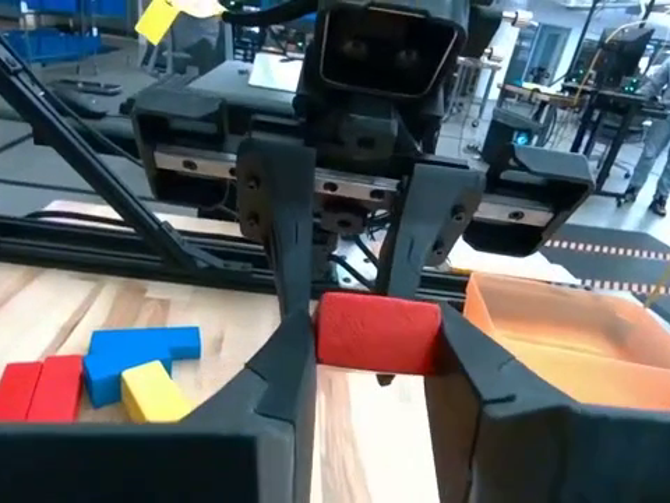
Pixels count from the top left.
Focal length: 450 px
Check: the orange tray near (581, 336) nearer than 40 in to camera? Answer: Yes
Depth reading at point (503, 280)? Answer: 20.3 in
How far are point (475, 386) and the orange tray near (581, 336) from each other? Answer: 21.0 in
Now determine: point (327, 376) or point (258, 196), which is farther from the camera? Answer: Point (327, 376)
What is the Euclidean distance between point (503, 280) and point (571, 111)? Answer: 180.8 in
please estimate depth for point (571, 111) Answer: 173.1 in
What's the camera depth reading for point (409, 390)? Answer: 3.5 in
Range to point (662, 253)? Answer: 133.6 in
